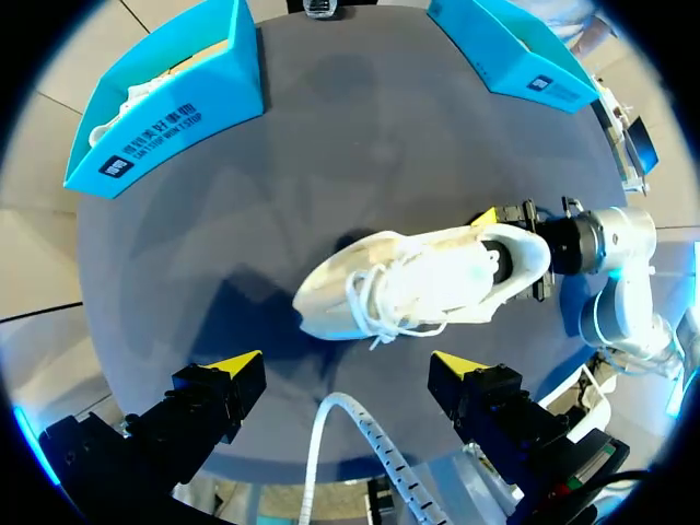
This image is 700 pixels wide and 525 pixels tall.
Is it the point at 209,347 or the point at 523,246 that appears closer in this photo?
the point at 523,246

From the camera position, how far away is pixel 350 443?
0.292 meters

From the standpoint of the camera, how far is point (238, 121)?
266mm

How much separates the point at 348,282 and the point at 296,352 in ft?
0.476

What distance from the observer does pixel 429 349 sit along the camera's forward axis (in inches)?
11.47

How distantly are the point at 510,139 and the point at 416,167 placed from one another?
213mm

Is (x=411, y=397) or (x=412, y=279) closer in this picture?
(x=412, y=279)

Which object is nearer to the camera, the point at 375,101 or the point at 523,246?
the point at 523,246

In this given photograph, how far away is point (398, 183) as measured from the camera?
283 millimetres

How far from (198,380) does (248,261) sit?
235mm

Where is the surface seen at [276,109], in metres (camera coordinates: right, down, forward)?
(-0.107, -0.234, 0.273)

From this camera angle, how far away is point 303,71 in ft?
0.889

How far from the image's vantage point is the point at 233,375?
76mm

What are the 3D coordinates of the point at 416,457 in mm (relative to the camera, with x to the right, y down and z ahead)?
(122, 341, 297)

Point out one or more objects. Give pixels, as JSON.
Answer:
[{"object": "white ribbed cable", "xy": [381, 442]}]

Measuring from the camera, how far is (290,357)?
0.939 ft

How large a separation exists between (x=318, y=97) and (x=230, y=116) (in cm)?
13.3

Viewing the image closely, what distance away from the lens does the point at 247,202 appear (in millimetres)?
278
